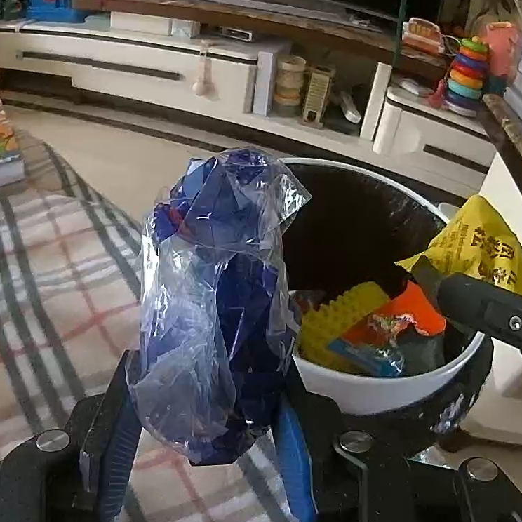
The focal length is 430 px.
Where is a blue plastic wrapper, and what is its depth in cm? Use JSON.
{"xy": [217, 317], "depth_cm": 9.3}
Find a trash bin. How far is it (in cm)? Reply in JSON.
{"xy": [361, 222], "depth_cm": 33.4}
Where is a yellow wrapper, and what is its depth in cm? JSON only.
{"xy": [474, 244], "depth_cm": 15.0}
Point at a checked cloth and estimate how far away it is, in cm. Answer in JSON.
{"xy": [3, 358], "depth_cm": 19.7}
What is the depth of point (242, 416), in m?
0.09
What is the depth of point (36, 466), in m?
0.07
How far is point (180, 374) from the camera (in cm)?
9.1
